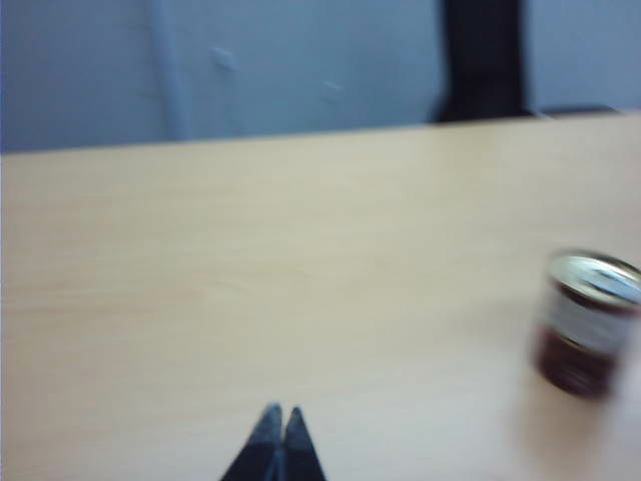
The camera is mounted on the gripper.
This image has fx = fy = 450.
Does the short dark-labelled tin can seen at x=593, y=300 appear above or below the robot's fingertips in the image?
Above

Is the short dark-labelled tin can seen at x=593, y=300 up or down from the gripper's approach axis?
Down

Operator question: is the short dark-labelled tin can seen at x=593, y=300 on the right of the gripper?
Yes

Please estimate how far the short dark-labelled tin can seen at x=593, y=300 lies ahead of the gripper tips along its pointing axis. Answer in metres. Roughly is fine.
About 0.15 m

